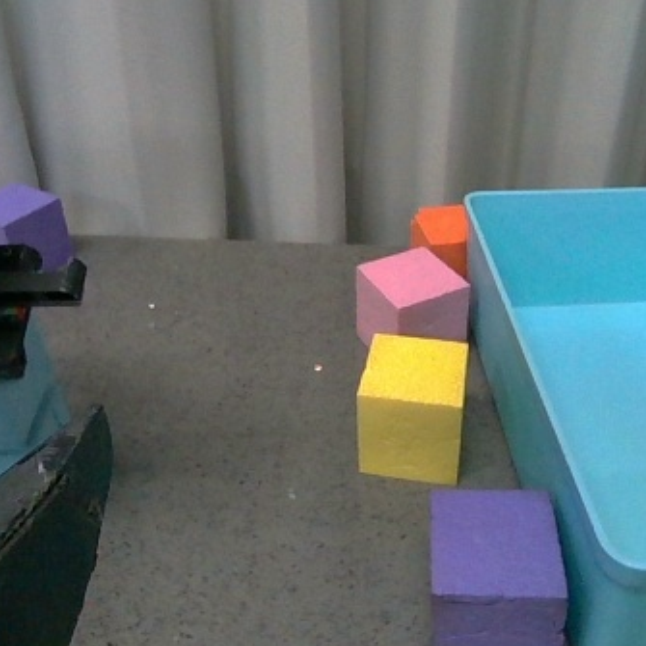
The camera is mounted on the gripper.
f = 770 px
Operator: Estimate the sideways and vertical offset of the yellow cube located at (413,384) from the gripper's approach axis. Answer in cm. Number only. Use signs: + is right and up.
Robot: 2.9, -21.6
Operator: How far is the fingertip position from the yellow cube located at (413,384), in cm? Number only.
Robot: 34.5
